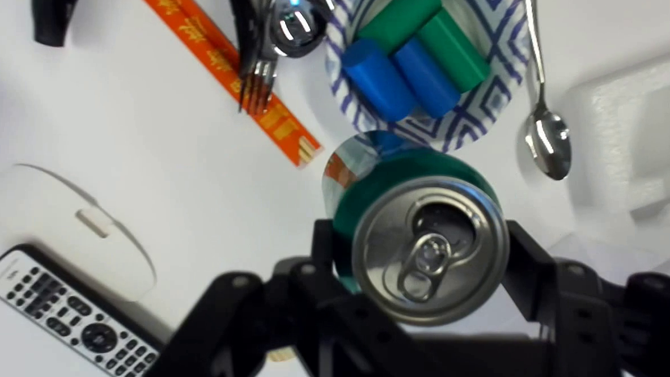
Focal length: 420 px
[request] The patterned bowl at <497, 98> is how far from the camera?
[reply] Roughly 321 mm.
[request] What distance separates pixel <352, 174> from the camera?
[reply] The depth is 159 mm.
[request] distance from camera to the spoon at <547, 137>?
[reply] 355 mm from the camera.
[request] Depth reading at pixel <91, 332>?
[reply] About 371 mm from the camera.
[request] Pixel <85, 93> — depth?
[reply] 332 mm, roughly.
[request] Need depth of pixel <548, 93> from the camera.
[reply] About 358 mm from the camera.
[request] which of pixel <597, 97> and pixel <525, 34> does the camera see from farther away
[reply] My answer is pixel <597, 97>.
